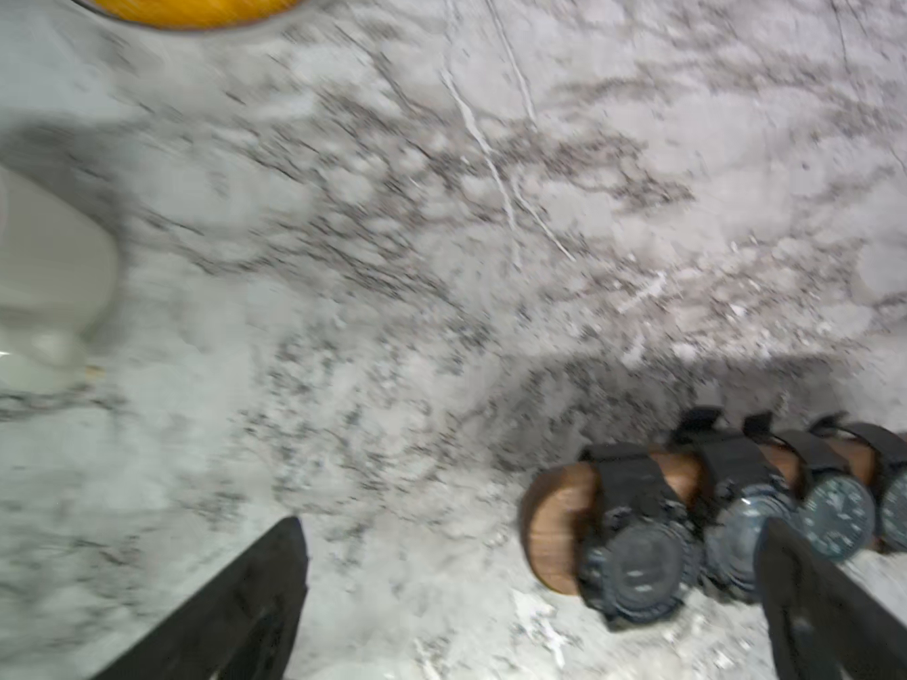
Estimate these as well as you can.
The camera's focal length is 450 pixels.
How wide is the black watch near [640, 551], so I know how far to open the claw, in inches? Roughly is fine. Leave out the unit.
2
